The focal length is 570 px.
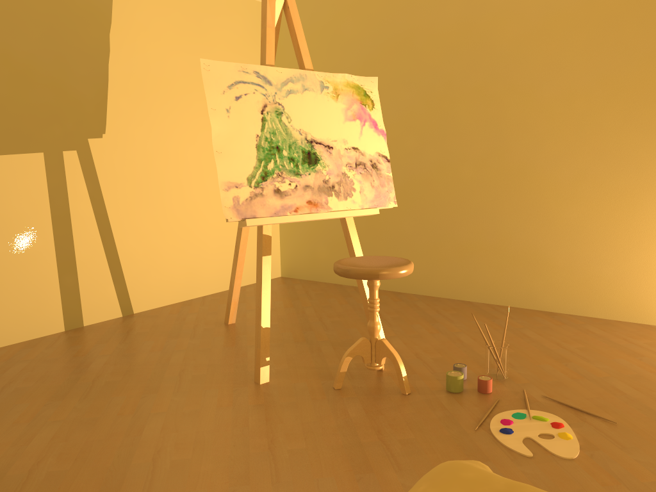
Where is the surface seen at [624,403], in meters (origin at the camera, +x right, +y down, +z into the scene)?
(1.19, 0.63, 2.27)

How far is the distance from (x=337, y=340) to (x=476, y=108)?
6.04ft

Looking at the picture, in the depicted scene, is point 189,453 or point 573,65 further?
point 573,65

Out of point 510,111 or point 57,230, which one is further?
point 510,111

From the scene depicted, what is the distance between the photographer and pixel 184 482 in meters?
1.76

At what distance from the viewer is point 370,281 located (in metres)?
2.45

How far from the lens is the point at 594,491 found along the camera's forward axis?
1.67 meters

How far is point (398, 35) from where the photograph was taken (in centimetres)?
408

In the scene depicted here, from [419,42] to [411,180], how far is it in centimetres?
96

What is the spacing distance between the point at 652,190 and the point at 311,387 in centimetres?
227

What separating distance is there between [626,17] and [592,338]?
5.98 feet

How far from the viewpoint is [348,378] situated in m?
2.59

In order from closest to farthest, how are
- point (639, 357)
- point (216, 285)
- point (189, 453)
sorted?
point (189, 453) → point (639, 357) → point (216, 285)

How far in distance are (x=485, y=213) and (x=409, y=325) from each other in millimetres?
1008

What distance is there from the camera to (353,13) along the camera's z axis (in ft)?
14.0

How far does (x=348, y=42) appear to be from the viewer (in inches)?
171

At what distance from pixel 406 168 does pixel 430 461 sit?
2.65 m

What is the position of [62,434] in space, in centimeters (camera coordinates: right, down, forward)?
(-99, 70, 211)

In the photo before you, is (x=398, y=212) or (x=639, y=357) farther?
(x=398, y=212)

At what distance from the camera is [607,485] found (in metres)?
1.70

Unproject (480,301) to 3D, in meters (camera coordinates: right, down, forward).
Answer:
(1.06, 0.39, 3.96)

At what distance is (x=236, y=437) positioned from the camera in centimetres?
205

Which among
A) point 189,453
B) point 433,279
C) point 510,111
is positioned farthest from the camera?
point 433,279
